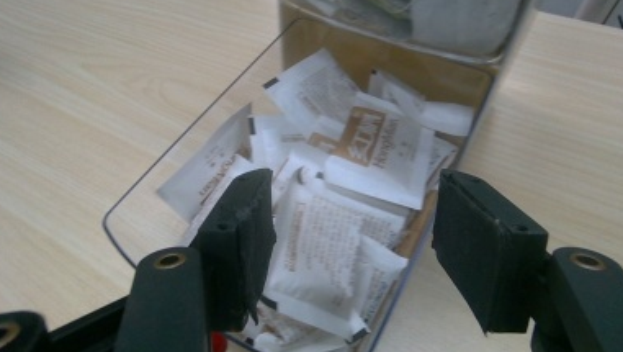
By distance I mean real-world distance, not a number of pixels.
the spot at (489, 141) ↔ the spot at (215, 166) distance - 204 millimeters.
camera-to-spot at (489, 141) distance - 267 millimeters.
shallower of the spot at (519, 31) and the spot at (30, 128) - The spot at (519, 31).
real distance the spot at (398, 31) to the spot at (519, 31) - 48 millimeters.
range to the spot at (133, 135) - 272 millimeters.
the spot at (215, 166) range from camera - 192 millimeters.
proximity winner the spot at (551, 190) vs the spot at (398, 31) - The spot at (398, 31).
